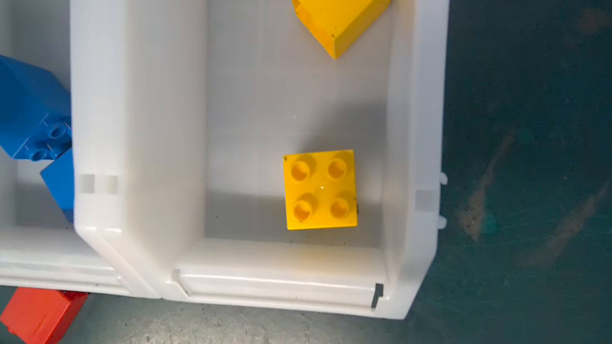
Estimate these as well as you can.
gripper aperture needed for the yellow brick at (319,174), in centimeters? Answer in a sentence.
Side to side, the width of the yellow brick at (319,174) is about 3 centimeters.
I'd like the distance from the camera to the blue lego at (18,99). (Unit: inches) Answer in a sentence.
The estimated depth of the blue lego at (18,99) from the camera is 7 inches.
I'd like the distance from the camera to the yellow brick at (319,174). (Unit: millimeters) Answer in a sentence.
Along the camera's viewing axis, the yellow brick at (319,174) is 163 millimeters out.
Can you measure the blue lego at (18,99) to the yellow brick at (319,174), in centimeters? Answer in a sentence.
The distance separating the blue lego at (18,99) and the yellow brick at (319,174) is roughly 16 centimeters.
